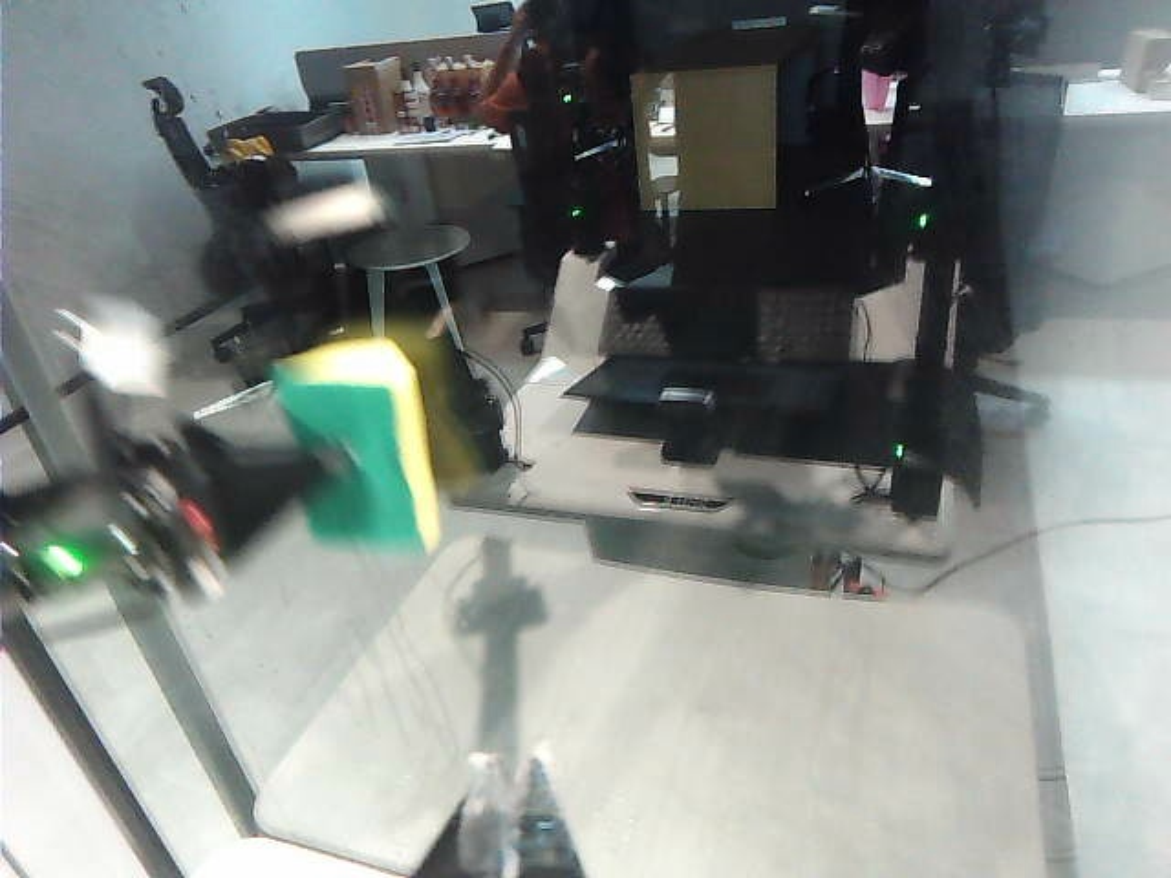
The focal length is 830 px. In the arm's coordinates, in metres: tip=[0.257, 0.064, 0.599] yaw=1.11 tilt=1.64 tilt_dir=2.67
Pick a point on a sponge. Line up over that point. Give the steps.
Sponge: pixel (366, 441)
Where the gripper would land: below the picture
Error right in the picture ≈ -0.134 m
Error up in the picture ≈ 0.326 m
Picture right, in the arm's axes = (cos(yaw), sin(yaw)) = (cos(1.11), sin(1.11)) = (0.445, 0.896)
Picture up, in the arm's axes = (-sin(yaw), cos(yaw)) = (-0.896, 0.445)
Move = error right × picture right + error up × picture up = -0.134 × (0.445, 0.896) + 0.326 × (-0.896, 0.445) = (-0.352, 0.025) m
Goal = tip + move = (0.257, 0.064) + (-0.352, 0.025) = (-0.095, 0.089) m
Distance to move = √((-0.352)² + 0.025²) = 0.353 m
Lined up before the move (within 0.02 m)? 0.353 ≥ 0.02, so no
